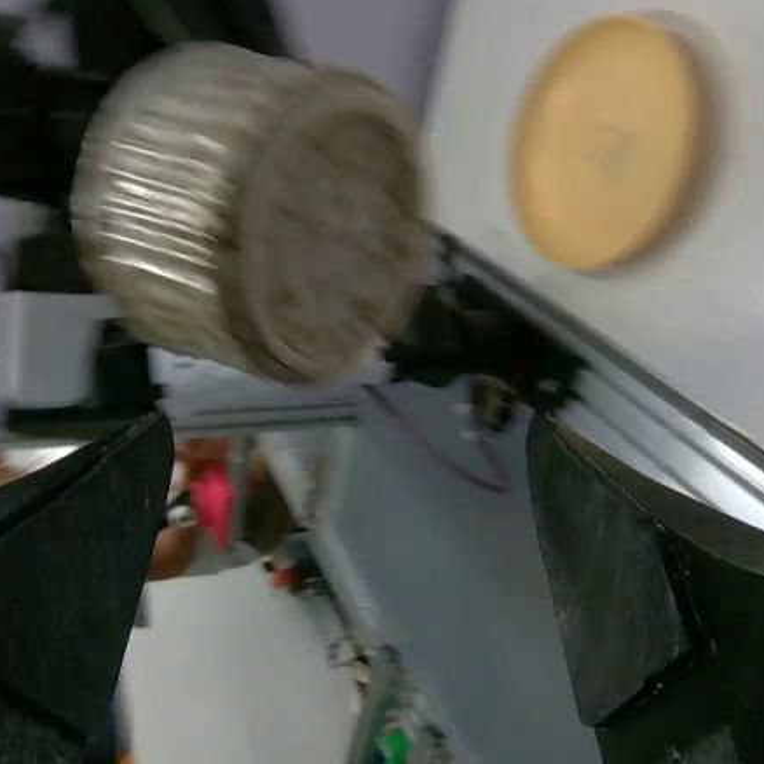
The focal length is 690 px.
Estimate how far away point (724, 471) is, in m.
0.47
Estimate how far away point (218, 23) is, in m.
0.20
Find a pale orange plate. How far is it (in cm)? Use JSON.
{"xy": [607, 149], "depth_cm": 56.3}
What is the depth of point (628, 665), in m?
0.09
